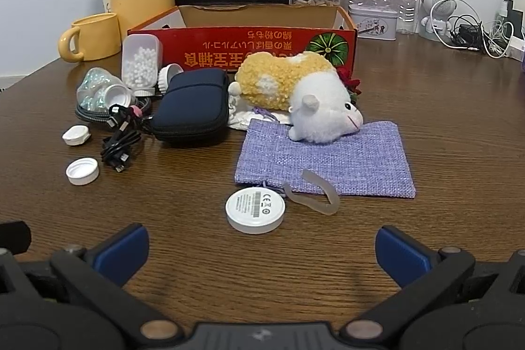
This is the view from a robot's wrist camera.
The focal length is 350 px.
The photo shows the yellow-and-white plush toy, relative to the red cardboard box located at (216,35), on the right.
In the camera's frame, moving the white round plastic disc located at (253,209) to where the red cardboard box located at (216,35) is takes 0.057 meters to the left, 0.193 meters up and 0.225 meters forward.
Looking at the image, the yellow-and-white plush toy is positioned relative to the white round plastic disc in this vertical direction: up.
